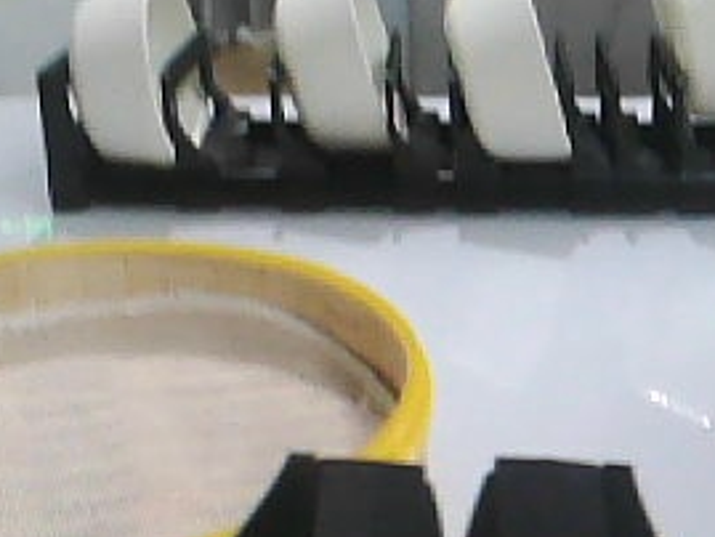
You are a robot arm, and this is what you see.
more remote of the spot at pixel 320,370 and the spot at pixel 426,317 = spot at pixel 426,317
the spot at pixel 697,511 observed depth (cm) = 44.3
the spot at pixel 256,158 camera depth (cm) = 74.8
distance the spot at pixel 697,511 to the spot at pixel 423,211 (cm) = 29.8
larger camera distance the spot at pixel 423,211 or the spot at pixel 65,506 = spot at pixel 423,211
